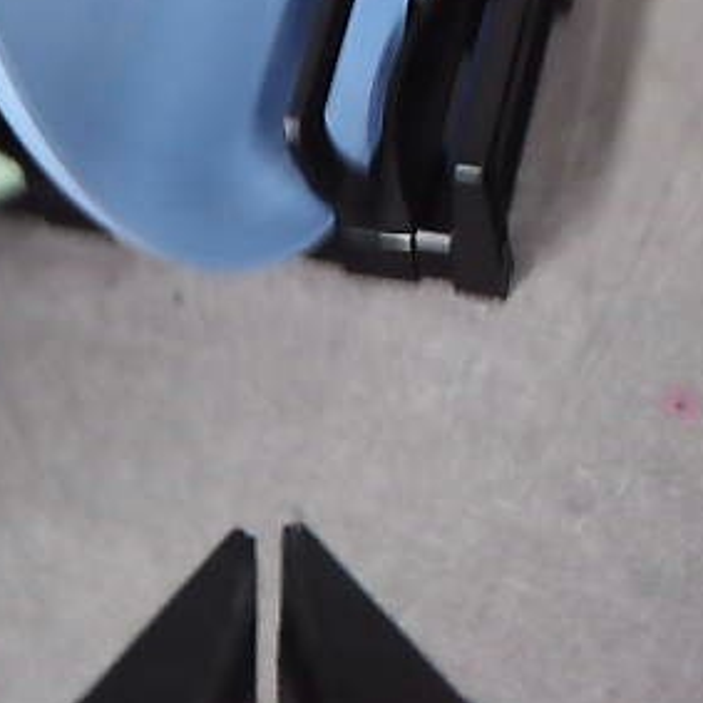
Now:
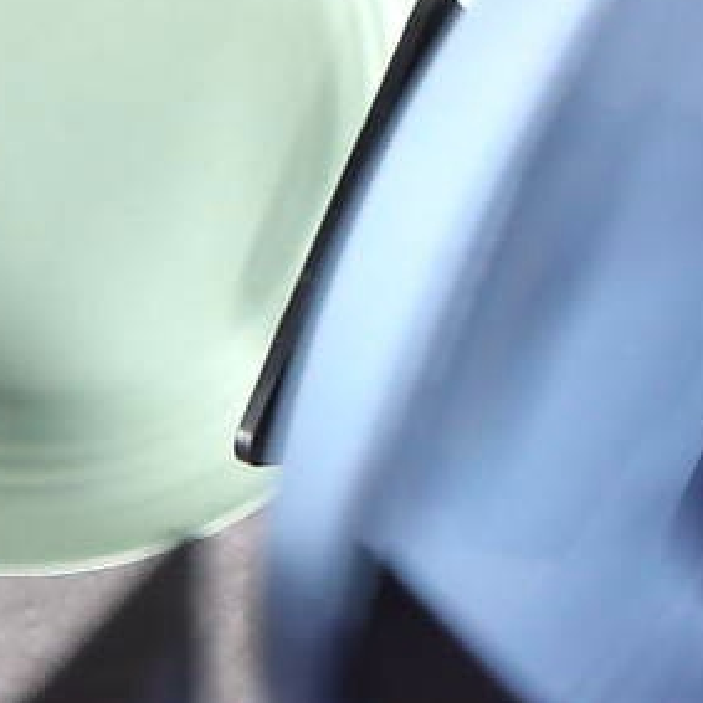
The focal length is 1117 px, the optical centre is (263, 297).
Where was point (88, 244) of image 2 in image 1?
out of view
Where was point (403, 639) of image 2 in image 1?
on the gripper
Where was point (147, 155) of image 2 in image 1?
out of view
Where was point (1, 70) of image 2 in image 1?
out of view
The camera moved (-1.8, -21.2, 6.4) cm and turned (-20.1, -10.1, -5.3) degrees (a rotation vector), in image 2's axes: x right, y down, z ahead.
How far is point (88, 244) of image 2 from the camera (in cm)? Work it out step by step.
In image 1: out of view, so can't triangulate
Depth by eye ≈ 26.7 cm
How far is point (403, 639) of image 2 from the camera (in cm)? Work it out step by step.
In image 1: it moves with the camera, so can't triangulate
Depth by eye ≈ 9.3 cm
